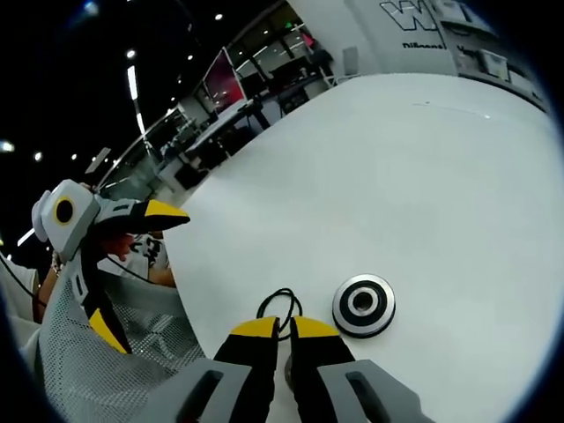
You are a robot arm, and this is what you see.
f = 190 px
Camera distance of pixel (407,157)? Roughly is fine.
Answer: 7 inches.
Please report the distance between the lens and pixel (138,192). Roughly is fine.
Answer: 147 inches.
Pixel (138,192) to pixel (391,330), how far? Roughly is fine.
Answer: 213 inches.
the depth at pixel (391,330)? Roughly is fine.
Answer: 4 inches.
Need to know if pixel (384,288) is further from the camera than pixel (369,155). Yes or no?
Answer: No.
